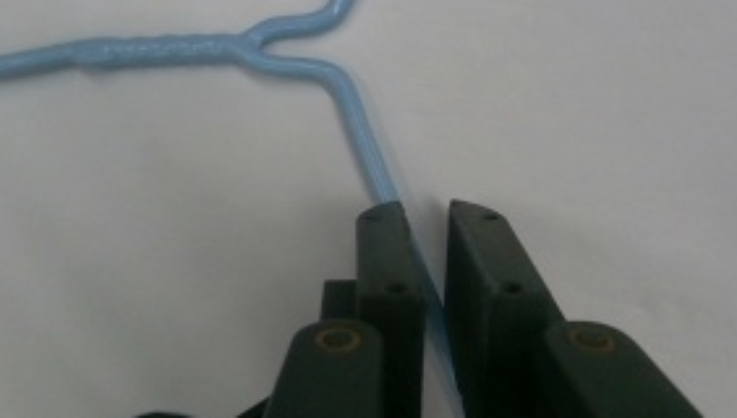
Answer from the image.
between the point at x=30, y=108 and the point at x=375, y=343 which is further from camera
the point at x=30, y=108

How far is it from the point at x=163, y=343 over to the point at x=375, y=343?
0.069 meters

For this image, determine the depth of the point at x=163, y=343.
0.118 meters

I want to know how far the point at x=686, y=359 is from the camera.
0.109 meters

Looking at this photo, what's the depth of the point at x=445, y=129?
0.115 meters

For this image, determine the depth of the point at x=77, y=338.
0.120 meters

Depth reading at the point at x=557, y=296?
0.112 meters

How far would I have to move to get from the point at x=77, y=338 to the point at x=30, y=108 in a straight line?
0.050 meters

